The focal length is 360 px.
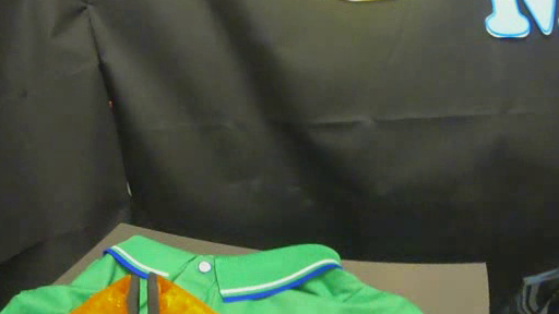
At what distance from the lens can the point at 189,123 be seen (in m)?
0.824

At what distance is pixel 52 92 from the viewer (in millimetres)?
607

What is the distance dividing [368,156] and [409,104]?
6.40 inches

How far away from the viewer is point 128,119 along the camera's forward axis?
2.563 feet

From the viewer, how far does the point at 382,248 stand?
2.929 feet

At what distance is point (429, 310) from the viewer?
236 millimetres

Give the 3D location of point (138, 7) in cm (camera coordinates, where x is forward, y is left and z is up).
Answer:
(69.0, 29.4, 39.0)

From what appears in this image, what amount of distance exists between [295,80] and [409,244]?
0.554 m

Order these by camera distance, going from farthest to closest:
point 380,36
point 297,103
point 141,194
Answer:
1. point 141,194
2. point 297,103
3. point 380,36

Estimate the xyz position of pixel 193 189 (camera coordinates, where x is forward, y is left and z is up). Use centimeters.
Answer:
(88.6, 21.4, -9.5)

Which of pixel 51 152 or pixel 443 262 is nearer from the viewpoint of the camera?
pixel 51 152

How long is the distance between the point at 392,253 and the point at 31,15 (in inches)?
41.86

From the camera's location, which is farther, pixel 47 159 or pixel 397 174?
pixel 397 174

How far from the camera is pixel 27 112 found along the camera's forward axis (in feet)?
1.826

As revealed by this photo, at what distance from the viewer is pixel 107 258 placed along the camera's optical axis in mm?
257

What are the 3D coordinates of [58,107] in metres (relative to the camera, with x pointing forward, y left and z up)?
(0.624, 0.447, 0.118)

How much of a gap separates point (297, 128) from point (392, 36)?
1.034 ft

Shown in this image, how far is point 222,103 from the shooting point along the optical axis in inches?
31.44

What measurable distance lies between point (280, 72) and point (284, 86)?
0.036m

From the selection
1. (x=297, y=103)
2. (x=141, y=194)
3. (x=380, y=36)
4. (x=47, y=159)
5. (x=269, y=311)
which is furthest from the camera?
(x=141, y=194)

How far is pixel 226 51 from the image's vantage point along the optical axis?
0.753 metres

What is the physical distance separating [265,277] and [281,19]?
63.5cm
